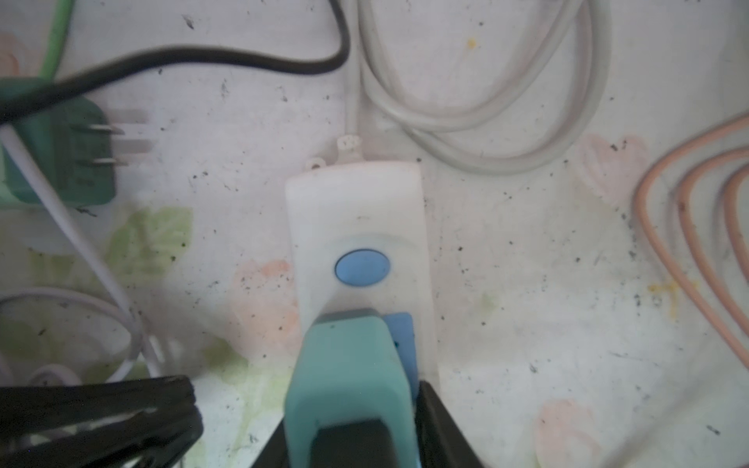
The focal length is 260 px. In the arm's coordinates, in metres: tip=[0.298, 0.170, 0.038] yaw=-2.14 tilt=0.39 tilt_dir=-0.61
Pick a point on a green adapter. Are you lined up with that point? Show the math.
Green adapter: at (63, 135)
Going straight down, the gripper lands at: (363, 353)
Gap right in the image ≈ -0.113 m
Gap up in the image ≈ 0.091 m
Image right, in the arm's axes = (cos(yaw), sin(yaw)) = (cos(-2.14), sin(-2.14)) = (-0.539, -0.842)
Image up, in the arm's axes = (-sin(yaw), cos(yaw)) = (0.842, -0.539)
Move = gap right × image right + gap up × image up = -0.113 × (-0.539, -0.842) + 0.091 × (0.842, -0.539) = (0.138, 0.046) m
New position = tip + move = (0.298, 0.170) + (0.138, 0.046) = (0.436, 0.216) m
Distance to move = √(0.138² + 0.046²) = 0.145 m
Lined up (within 0.02 m)? 0.145 ≥ 0.02, so no
